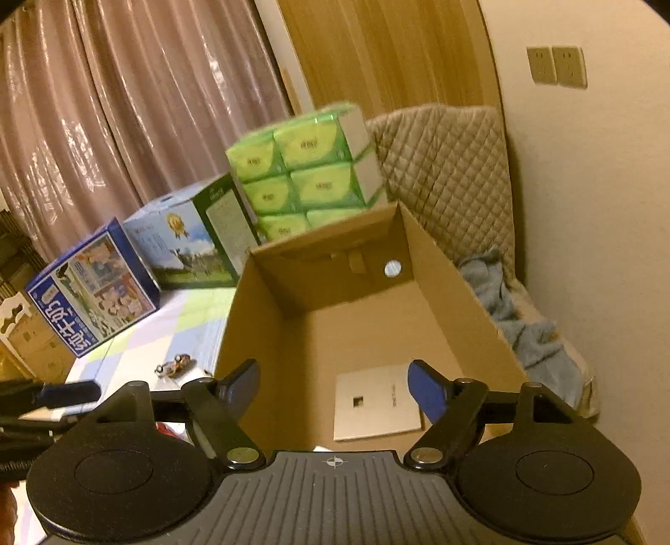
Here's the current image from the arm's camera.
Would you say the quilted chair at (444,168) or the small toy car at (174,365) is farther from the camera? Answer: The quilted chair.
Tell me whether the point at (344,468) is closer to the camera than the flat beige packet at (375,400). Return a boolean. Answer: True
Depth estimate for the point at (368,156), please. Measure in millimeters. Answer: 503 mm.
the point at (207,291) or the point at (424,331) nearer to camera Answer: The point at (424,331).
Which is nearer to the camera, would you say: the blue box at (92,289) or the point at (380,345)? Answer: The point at (380,345).
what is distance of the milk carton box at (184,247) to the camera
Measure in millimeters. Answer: 573 mm.
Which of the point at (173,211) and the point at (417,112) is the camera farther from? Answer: The point at (417,112).
